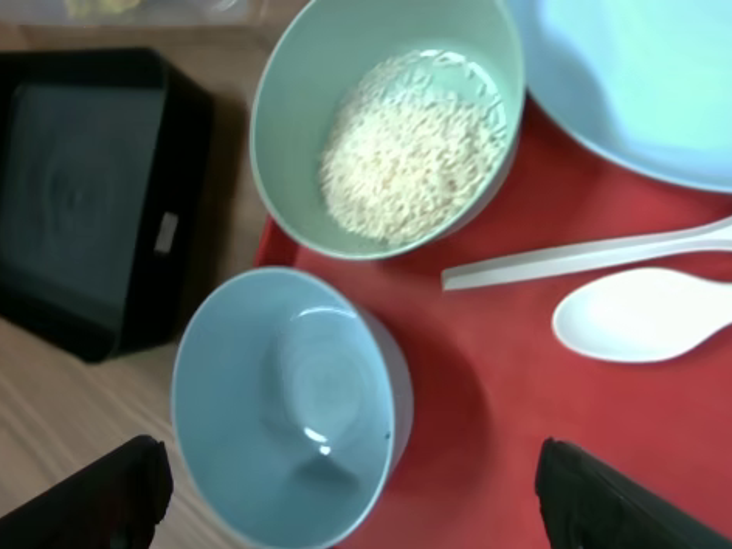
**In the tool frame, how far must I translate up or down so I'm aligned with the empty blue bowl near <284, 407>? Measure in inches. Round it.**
4 down

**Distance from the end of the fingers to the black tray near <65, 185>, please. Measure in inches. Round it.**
15

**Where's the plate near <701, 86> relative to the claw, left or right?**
right

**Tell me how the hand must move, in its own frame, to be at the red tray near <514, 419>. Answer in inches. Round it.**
3 to the right; 3 down; 4 forward

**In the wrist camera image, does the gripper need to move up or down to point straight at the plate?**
up

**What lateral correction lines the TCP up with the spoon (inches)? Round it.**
5 to the right

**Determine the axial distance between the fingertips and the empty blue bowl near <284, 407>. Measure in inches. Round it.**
5

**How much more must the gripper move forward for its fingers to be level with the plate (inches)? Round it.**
5

